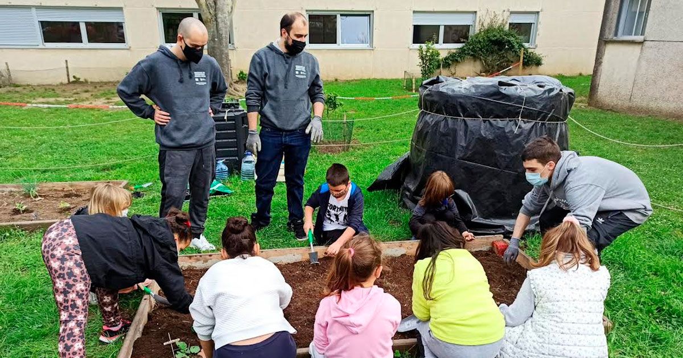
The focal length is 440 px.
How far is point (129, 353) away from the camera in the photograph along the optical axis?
2285 mm

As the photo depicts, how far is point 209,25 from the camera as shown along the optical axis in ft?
35.9

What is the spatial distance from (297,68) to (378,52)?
12.2m

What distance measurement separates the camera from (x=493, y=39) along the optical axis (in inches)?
585

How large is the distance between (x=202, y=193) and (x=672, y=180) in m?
5.41

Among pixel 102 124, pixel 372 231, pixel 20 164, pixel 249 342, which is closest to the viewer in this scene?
pixel 249 342

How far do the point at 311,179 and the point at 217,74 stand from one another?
2.08 metres

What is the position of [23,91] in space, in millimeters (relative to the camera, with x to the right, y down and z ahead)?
(-8952, -2448, 12367)

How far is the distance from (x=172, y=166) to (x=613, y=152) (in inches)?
245

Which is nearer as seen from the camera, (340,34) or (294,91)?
(294,91)

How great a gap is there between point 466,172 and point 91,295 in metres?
3.01

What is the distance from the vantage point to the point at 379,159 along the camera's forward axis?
6.14 metres

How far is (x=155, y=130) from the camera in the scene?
327 cm

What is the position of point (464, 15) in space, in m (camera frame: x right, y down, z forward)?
(4.31, -5.71, 15.38)

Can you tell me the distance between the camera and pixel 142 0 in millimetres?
13492

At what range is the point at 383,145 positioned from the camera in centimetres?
696

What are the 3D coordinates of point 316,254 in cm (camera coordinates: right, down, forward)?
(-18, 56, 328)

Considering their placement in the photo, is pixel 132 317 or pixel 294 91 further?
pixel 294 91

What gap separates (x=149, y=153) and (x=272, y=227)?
132 inches

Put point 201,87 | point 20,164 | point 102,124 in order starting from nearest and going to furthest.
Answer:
point 201,87 < point 20,164 < point 102,124

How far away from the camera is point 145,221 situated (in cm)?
221

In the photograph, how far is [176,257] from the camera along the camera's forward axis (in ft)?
7.45

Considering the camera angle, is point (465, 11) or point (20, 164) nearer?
point (20, 164)
